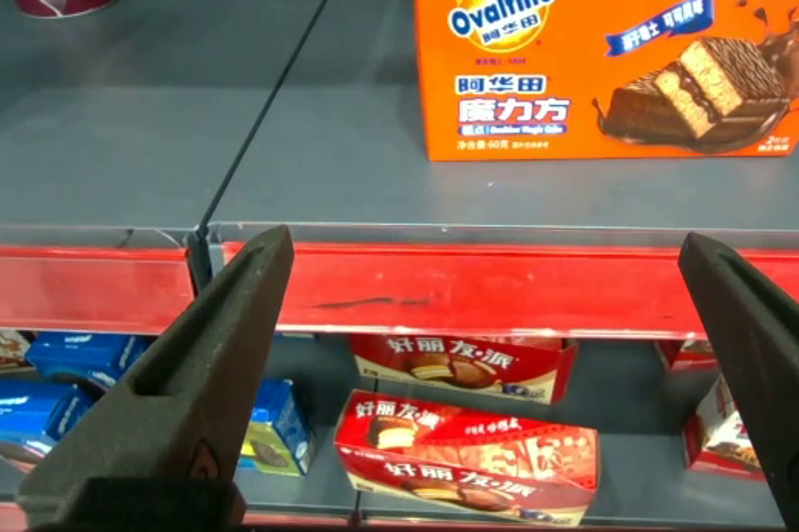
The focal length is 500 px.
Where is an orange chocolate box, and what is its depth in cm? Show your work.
Location: (506, 466)
Endpoints: (337, 438), (597, 482)
Size in pixels = √((597 - 337)² + (482 - 438)²) = 264 px
Actual size ≈ 24.5 cm
Depth = focal length · actual size / size in pixels = 500 · 24.5 / 264 = 46.4 cm
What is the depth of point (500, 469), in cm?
46.1
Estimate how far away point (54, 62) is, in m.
0.33
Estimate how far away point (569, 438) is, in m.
0.47
